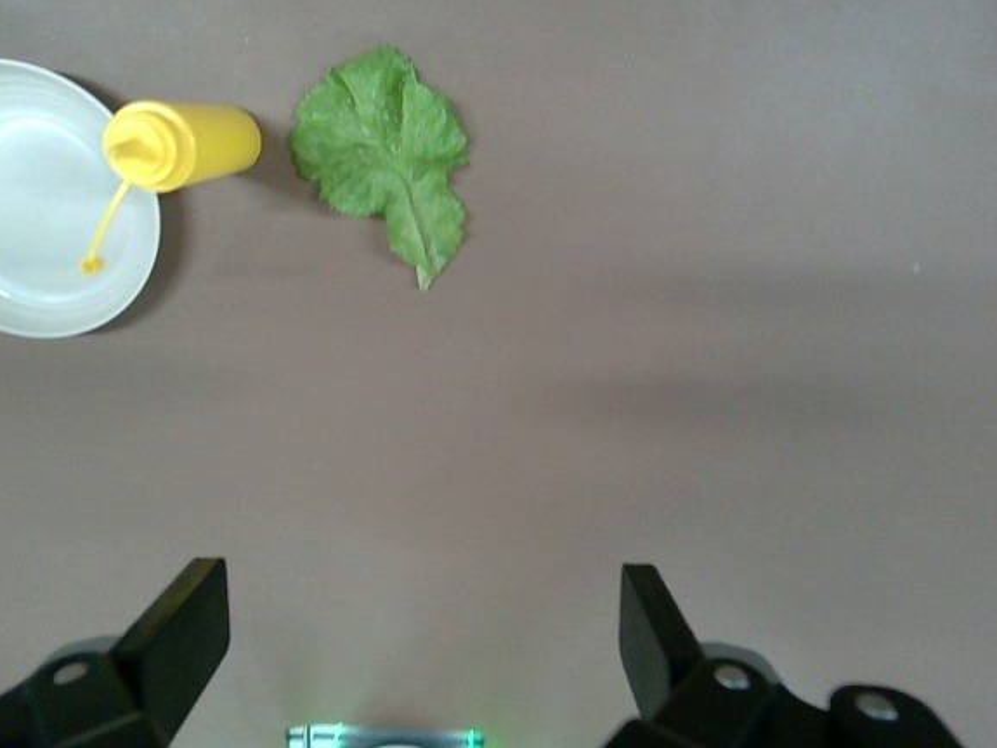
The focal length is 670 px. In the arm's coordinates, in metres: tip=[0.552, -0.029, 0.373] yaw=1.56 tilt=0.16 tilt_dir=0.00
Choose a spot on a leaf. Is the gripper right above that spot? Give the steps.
Leaf: at (378, 139)
Going straight down, the gripper lands at: (454, 279)
Offset right in the image ≈ -0.052 m
Offset up in the image ≈ 0.104 m
Image right, in the arm's axes = (cos(yaw), sin(yaw)) = (cos(1.56), sin(1.56)) = (0.011, 1.000)
Image up, in the arm's axes = (-sin(yaw), cos(yaw)) = (-1.000, 0.011)
Move = offset right · image right + offset up · image up = -0.052 · (0.011, 1.000) + 0.104 · (-1.000, 0.011) = (-0.105, -0.051) m
Goal = tip + move = (0.552, -0.029) + (-0.105, -0.051) = (0.447, -0.080) m
Distance to move = √((-0.105)² + (-0.051)²) = 0.117 m
Lined up (within 0.02 m)? 0.117 ≥ 0.02, so no
